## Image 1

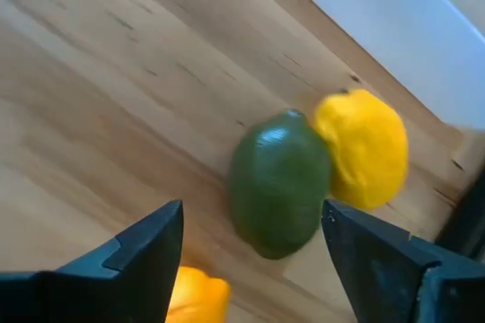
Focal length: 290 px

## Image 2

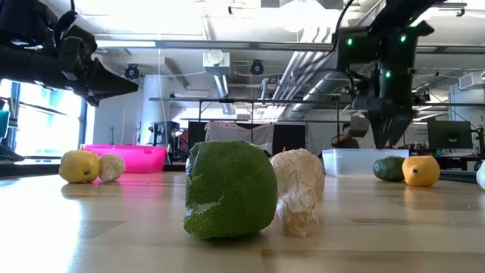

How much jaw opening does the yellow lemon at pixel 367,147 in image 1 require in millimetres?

40 mm

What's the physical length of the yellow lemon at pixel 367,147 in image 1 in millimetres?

64 mm

